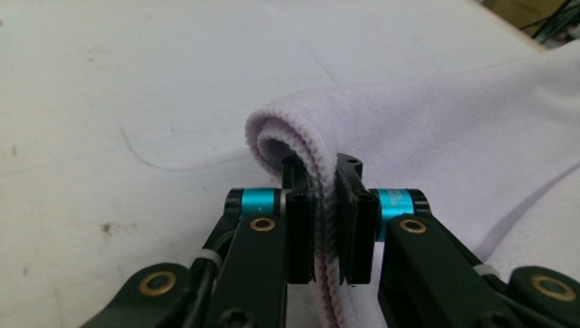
which is nearer, point x=41, y=174 or point x=453, y=90 point x=41, y=174
I need the actual distance from point x=453, y=90 to point x=100, y=187, not the on-screen one. Round it. Say it as you would aloud. twenty-one centimetres
Is the distance from the camera to point x=385, y=228 greater than the distance to point x=142, y=119? no
Estimate the distance between the camera and point x=100, y=187. Round it. Say it as you would aloud. thirteen centimetres
Depth ordering question: point x=189, y=168 in front of point x=215, y=257 relative to the camera? no
Distance, point x=385, y=228 to point x=189, y=168? Round it. Say it as you would aloud. ten centimetres
